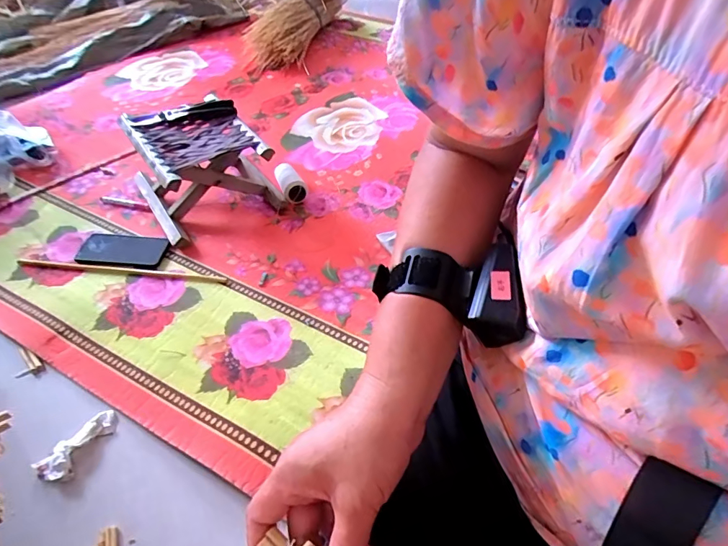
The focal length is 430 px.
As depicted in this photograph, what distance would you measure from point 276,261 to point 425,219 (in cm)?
57.8

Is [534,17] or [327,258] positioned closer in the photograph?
[534,17]

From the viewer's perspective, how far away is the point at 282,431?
61.6 centimetres

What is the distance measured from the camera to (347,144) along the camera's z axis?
1.152m

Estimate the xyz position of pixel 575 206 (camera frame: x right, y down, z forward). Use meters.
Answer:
(0.095, -0.030, 0.195)

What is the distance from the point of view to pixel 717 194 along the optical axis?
143 millimetres

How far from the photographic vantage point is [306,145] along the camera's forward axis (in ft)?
3.707

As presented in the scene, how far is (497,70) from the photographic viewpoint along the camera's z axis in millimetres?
220

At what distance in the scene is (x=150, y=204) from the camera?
0.931m

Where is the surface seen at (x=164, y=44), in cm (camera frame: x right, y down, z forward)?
(-66.0, -75.7, 143.2)

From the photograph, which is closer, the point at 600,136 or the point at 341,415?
the point at 600,136

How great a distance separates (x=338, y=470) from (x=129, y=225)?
0.833m

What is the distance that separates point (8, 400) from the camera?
2.136 feet

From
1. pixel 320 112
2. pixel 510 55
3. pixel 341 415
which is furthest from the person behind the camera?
pixel 320 112

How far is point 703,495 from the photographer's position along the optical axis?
0.684 feet

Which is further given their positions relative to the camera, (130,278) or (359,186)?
(359,186)

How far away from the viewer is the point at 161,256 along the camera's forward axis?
84.2 centimetres

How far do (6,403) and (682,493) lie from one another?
824 mm

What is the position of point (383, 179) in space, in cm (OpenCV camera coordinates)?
(4.8, -22.8, 105.6)

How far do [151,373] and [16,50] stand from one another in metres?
1.313

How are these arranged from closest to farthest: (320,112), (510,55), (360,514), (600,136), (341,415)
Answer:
(600,136) → (510,55) → (360,514) → (341,415) → (320,112)

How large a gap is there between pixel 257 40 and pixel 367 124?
1.646ft

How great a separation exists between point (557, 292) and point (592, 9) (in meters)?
0.120
